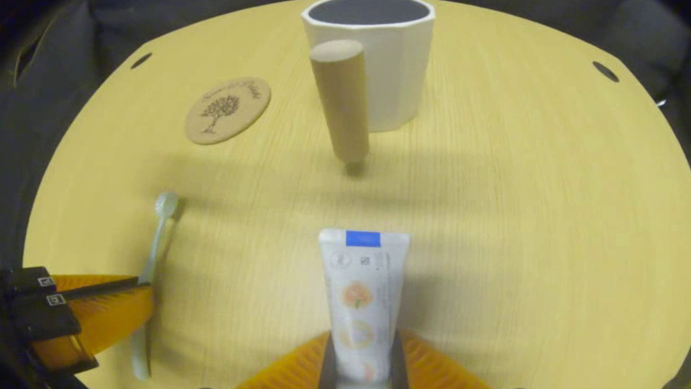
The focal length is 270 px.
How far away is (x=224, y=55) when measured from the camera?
0.277 meters

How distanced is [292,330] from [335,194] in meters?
0.102

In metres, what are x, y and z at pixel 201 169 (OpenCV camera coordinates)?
(-0.119, -0.027, 0.199)

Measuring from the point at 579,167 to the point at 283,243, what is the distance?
241mm

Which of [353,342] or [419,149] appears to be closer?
[353,342]

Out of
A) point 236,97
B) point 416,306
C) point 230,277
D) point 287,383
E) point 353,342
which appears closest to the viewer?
point 287,383

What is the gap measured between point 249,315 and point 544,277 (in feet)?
0.637

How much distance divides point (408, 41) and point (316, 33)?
4.8 cm

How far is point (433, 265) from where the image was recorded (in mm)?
146

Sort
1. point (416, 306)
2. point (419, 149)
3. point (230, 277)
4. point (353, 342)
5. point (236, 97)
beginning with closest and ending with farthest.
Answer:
point (353, 342), point (416, 306), point (230, 277), point (419, 149), point (236, 97)

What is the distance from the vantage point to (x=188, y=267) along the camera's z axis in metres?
0.165

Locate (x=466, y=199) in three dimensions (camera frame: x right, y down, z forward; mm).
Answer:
(78, 3, 161)

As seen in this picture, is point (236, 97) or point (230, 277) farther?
point (236, 97)

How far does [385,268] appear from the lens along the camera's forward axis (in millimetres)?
98

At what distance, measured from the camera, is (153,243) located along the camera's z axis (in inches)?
6.65

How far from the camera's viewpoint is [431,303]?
0.450ft

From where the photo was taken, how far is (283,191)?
0.590ft

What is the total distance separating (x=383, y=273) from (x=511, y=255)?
10.0 centimetres

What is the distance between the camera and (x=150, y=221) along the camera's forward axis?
0.186 meters

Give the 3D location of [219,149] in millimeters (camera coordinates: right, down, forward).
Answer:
(-105, -45, 205)

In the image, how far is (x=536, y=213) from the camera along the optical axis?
0.490 ft

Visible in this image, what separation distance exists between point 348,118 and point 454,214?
0.094 meters
